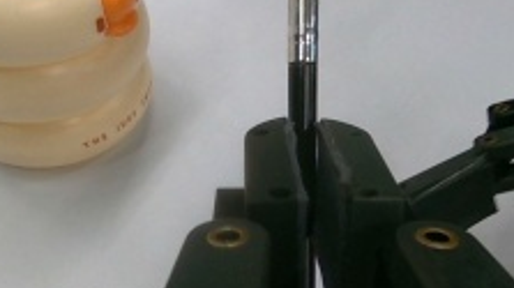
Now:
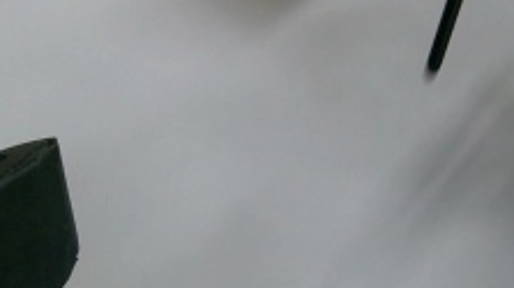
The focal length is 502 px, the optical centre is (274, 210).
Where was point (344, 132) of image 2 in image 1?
out of view
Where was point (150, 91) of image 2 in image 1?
out of view
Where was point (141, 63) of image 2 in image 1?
out of view
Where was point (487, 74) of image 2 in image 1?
hidden
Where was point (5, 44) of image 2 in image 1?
out of view
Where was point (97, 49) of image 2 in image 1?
out of view
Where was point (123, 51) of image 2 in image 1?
out of view
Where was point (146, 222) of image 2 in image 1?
out of view
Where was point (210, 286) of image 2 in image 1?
out of view
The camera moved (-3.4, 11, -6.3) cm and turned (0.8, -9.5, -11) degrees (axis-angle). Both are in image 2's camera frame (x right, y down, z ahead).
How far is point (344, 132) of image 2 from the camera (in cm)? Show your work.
Match in image 1: out of view, so can't triangulate
Estimated depth ≈ 27.8 cm
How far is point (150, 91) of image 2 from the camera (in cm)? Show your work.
Match in image 1: out of view, so can't triangulate
Estimated depth ≈ 27.4 cm
